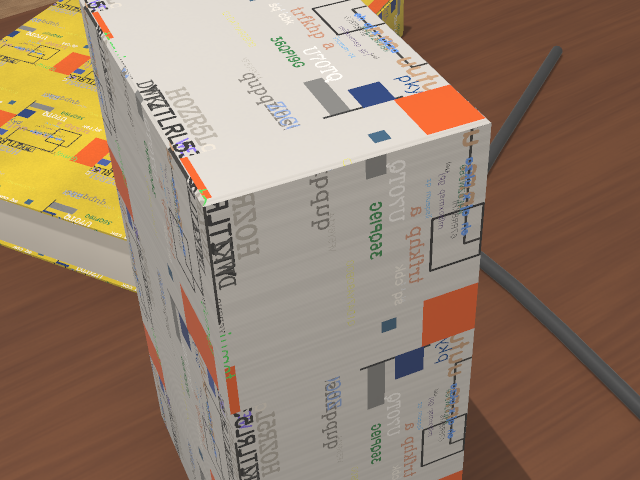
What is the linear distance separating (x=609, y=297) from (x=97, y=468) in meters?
0.208

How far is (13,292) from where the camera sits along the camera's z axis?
43.2 cm

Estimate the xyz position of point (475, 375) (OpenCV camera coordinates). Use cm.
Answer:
(5.8, 5.0, 38.7)

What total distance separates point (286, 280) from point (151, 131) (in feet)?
0.146

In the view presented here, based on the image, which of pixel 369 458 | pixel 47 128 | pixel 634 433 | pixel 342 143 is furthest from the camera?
pixel 47 128

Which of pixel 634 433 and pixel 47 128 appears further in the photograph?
pixel 47 128

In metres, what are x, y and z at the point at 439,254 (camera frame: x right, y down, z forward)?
(0.027, 0.003, 0.238)

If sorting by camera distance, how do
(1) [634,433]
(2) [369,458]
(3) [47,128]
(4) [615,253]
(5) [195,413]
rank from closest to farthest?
(2) [369,458]
(5) [195,413]
(1) [634,433]
(4) [615,253]
(3) [47,128]

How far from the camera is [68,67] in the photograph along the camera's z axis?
1.689 ft

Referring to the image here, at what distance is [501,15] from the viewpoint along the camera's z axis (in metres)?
0.600

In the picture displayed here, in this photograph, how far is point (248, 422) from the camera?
24.5 cm

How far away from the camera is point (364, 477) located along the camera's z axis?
27.7cm

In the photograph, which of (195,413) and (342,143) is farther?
(195,413)

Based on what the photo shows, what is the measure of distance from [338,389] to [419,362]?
22 mm

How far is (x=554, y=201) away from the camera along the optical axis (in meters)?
0.466

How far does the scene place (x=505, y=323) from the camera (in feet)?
1.338

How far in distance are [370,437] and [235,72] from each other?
0.325 ft

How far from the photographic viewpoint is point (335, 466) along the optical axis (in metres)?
0.269

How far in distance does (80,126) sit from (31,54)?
77 mm

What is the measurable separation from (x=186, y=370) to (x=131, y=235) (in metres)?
0.049

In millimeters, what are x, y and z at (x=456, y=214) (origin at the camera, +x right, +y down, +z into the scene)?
(30, -6, 233)

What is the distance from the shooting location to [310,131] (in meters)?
0.219
